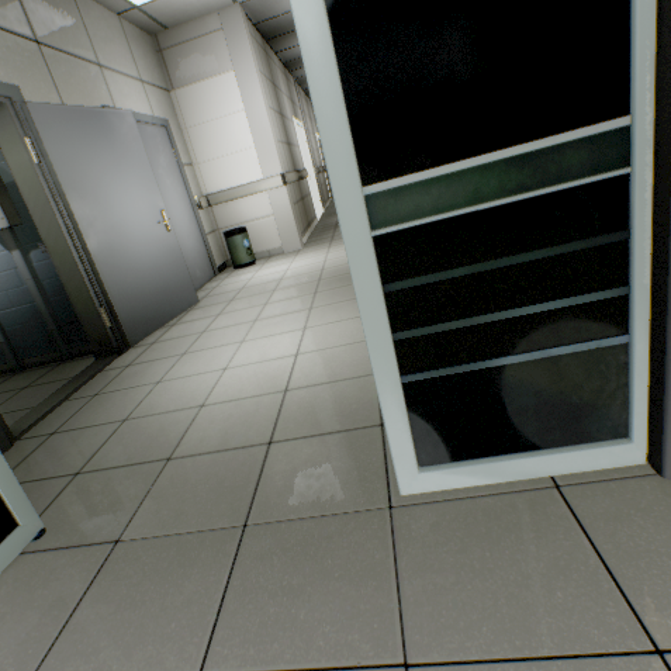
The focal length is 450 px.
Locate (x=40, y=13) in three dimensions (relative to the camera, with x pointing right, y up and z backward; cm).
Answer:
(-257, 278, -382)

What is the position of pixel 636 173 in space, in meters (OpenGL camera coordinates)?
(0.70, 0.37, -1.13)

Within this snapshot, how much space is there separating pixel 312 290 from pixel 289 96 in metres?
7.28

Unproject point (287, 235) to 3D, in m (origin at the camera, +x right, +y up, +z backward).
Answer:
(-0.78, 1.55, -7.08)

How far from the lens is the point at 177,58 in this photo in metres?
6.29

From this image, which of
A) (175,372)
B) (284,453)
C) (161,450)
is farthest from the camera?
(175,372)

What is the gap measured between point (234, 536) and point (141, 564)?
0.32m

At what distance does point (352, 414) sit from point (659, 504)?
1120 mm

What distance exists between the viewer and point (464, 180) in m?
1.16

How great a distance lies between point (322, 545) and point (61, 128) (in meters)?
3.84

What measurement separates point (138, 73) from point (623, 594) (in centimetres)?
666

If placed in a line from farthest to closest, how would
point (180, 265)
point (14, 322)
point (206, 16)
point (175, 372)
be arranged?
1. point (206, 16)
2. point (180, 265)
3. point (14, 322)
4. point (175, 372)

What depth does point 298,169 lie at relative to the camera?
903cm

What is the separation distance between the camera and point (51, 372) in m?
3.93

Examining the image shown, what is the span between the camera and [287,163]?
303 inches

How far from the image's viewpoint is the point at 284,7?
671cm

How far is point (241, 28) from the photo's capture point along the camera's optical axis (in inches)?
242

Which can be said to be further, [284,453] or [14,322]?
[14,322]

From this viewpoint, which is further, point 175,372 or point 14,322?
point 14,322

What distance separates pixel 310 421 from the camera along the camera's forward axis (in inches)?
81.5

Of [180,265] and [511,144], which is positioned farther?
[180,265]

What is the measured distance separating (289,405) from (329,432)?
0.39 metres

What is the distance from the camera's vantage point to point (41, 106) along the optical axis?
338cm
